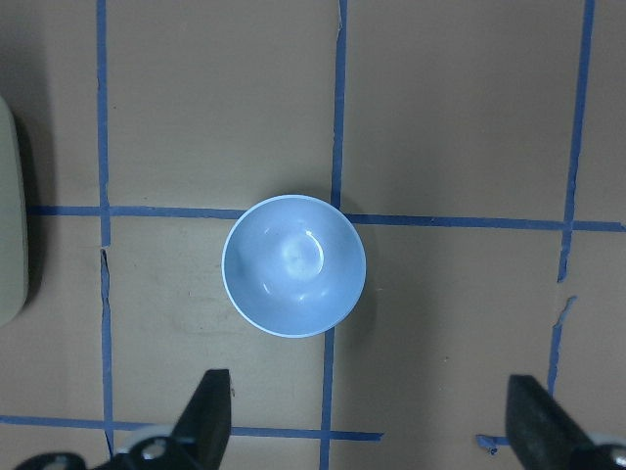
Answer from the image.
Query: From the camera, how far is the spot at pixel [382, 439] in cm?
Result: 50.3
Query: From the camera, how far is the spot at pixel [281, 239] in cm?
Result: 47.5
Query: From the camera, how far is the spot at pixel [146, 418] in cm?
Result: 50.8
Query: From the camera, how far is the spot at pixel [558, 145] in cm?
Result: 45.9
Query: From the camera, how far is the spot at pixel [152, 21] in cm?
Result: 45.5
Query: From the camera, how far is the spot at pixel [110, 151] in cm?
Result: 47.3
